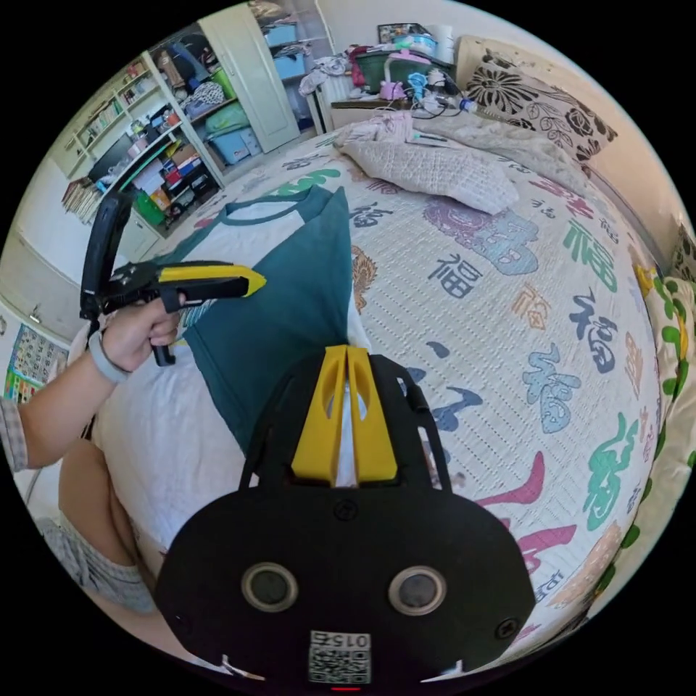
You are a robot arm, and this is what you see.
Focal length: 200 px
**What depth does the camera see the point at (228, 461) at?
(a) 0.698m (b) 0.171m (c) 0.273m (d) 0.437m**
b

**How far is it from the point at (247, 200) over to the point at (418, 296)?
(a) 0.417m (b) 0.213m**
a

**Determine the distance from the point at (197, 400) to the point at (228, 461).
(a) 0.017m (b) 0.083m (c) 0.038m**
b

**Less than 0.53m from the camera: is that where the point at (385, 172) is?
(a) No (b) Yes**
b

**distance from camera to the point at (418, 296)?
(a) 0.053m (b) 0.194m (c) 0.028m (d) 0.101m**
b

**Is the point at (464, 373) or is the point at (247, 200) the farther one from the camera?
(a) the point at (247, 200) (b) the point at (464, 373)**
a

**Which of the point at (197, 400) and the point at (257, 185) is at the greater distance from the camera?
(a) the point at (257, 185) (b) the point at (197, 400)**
a

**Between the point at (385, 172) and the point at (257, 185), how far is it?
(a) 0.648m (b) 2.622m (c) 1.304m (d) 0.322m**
d

